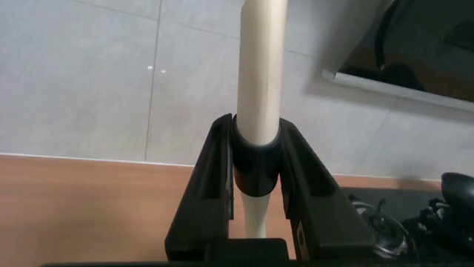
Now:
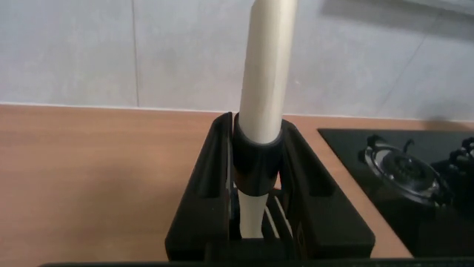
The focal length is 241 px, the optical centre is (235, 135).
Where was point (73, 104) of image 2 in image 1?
[88, 157]
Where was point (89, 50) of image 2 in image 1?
[111, 115]
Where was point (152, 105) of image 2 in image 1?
[158, 160]
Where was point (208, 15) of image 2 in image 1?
[213, 91]
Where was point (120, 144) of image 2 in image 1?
[130, 198]
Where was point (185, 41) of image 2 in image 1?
[192, 110]
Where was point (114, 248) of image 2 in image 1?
out of view
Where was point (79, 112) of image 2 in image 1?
[95, 166]
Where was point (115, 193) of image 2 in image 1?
[126, 245]
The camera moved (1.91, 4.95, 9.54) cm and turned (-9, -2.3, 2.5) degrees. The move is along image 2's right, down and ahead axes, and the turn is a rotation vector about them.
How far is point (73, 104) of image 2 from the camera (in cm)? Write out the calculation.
Match in image 1: (88, 157)
Lens distortion: small
With the camera's turn undone = (88, 157) rotated by (9, 2.3, -2.5) degrees = (102, 125)
Disparity in x = 102 - 73 = 29 px
Pixels from centre = 102 - 235 = -133 px
Depth = (focal length * move right - pixels from centre * move ahead) / disparity = (241 * 1.91 - (-133) * 9.54) / 29 = (460.31 - (-1268.82)) / 29 = 1729.13 / 29 = 59.6 cm
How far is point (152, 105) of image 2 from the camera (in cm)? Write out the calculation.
Match in image 1: (158, 160)
Lens distortion: small
With the camera's turn undone = (158, 160) rotated by (9, 2.3, -2.5) degrees = (169, 125)
Disparity in y = 125 - 105 = 20 px
Pixels from centre = 125 - 135 = -10 px
Depth = (focal length * move down - pixels from centre * move ahead) / disparity = (241 * 4.95 - (-10) * 9.54) / 20 = (1192.95 - (-95.4)) / 20 = 1288.35 / 20 = 64.4 cm
